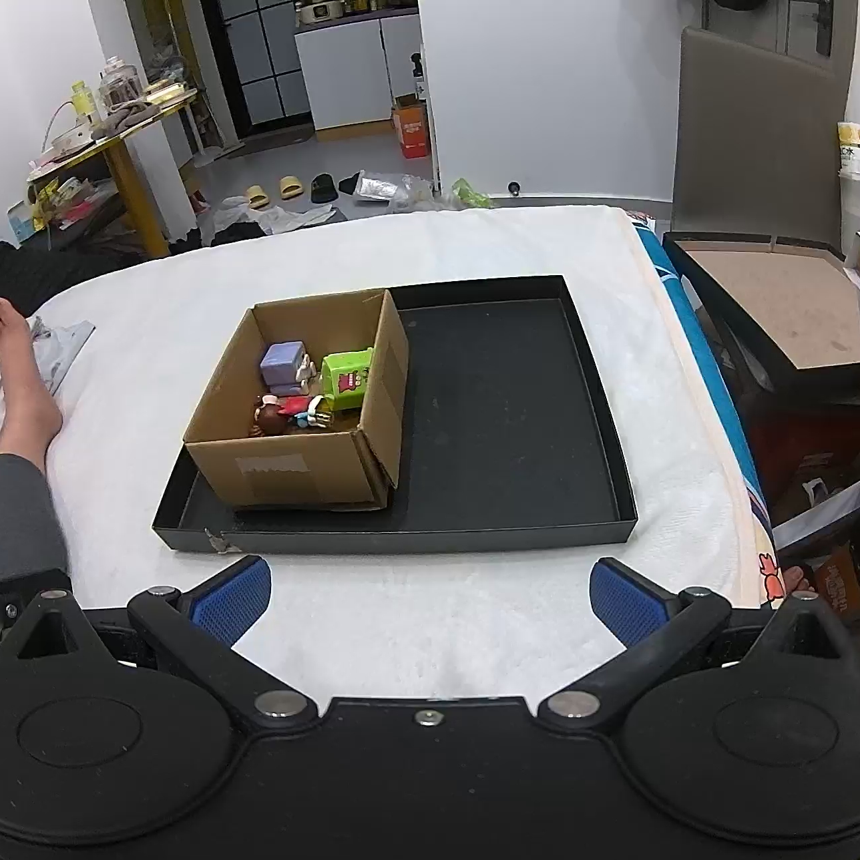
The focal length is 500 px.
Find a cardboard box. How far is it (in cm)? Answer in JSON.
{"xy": [348, 465], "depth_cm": 36.1}
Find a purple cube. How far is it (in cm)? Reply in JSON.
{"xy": [282, 360], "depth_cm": 48.9}
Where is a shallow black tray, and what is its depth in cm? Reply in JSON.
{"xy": [512, 450], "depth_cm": 45.3}
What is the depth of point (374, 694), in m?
0.331
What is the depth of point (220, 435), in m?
0.411
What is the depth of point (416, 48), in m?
2.018
